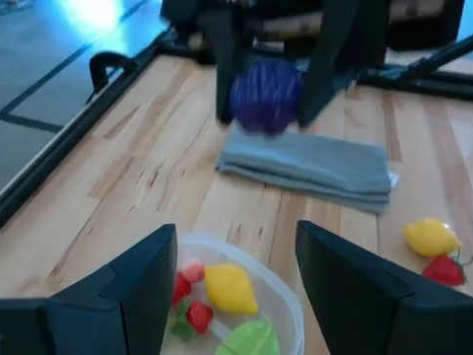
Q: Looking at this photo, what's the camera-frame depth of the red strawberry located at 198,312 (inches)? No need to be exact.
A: 11 inches from the camera.
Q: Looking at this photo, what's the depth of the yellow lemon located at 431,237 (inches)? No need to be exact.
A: 14 inches from the camera.
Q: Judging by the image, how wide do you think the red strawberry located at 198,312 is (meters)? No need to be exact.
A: Maybe 0.02 meters.
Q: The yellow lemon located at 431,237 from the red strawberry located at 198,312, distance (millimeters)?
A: That's roughly 271 millimeters.
